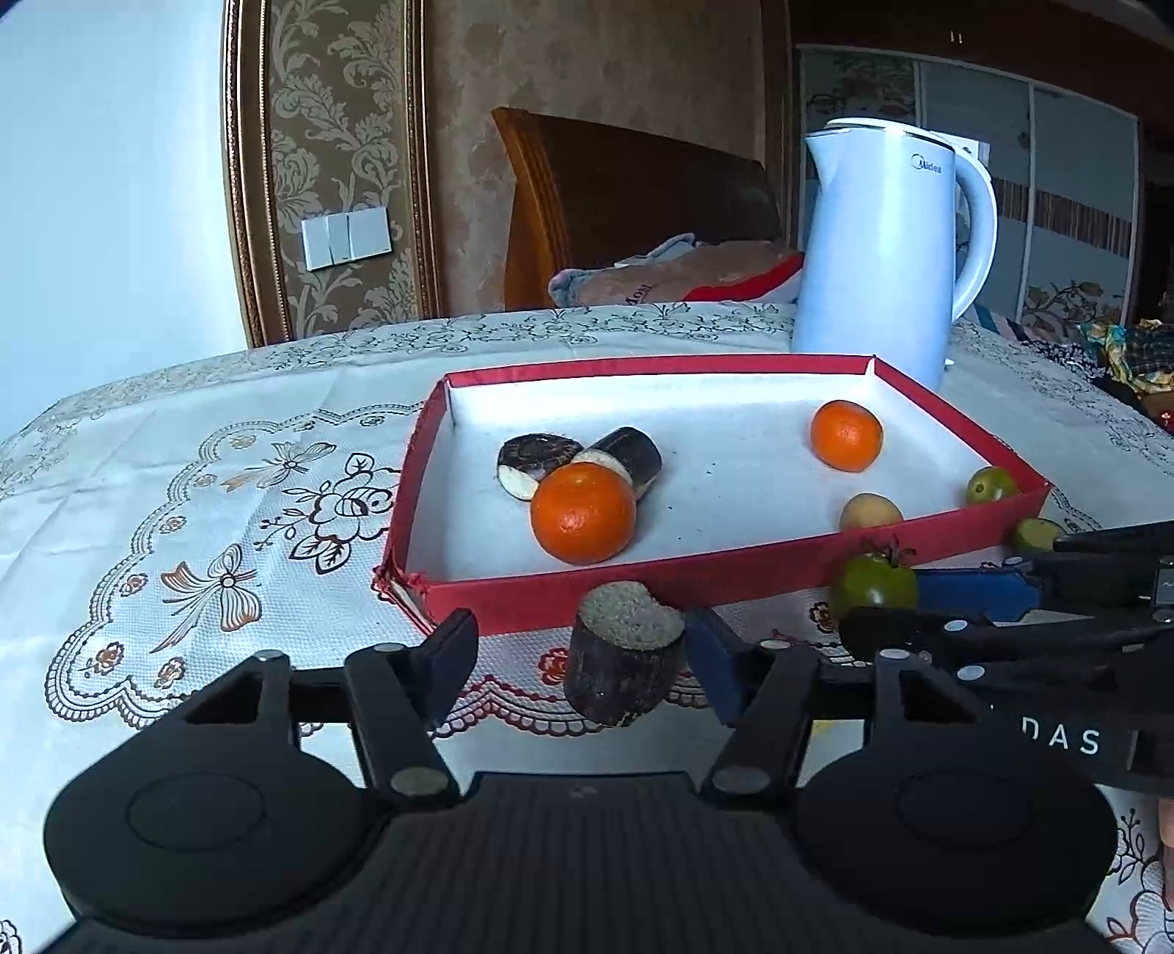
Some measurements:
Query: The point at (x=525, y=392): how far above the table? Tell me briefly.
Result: It's 2.1 cm up.
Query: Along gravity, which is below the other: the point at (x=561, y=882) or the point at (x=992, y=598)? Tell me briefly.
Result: It's the point at (x=992, y=598).
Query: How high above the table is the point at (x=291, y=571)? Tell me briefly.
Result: It's 0.0 cm up.
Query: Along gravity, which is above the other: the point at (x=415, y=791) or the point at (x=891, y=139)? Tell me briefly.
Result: It's the point at (x=891, y=139).
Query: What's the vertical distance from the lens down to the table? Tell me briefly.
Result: The camera is at 14.9 cm.
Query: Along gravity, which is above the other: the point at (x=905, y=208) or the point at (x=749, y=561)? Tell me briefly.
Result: It's the point at (x=905, y=208).
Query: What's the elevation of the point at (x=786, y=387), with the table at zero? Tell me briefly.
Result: Its height is 1.5 cm.
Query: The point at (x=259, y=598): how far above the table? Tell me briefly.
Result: It's 0.0 cm up.
